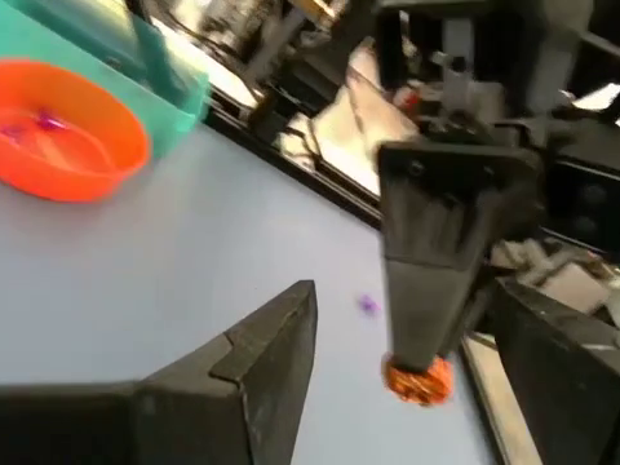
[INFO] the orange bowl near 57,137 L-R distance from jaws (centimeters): left 26.2
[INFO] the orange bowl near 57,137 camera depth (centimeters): 34.8
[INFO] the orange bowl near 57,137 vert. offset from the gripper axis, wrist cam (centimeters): up 0.7
